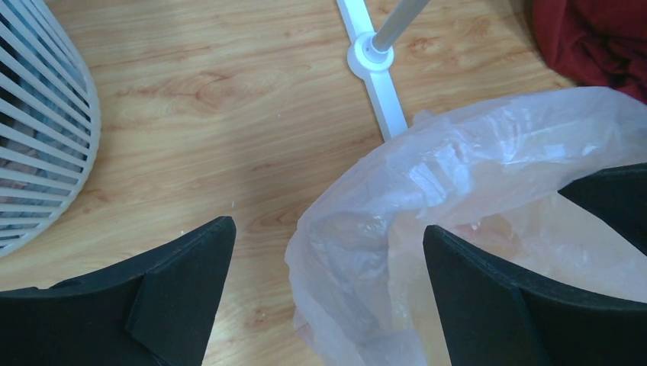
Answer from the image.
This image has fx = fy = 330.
measured depth of the point at (553, 302) - 6.4 centimeters
the point at (295, 73) depth value - 43.2 centimeters
camera range to the point at (230, 219) - 14.7 centimeters
point-to-point distance the point at (553, 302)–the point at (324, 94) - 40.3 centimeters
the point at (56, 216) distance from lens - 31.6 centimeters
the point at (210, 309) distance to camera - 12.3 centimeters
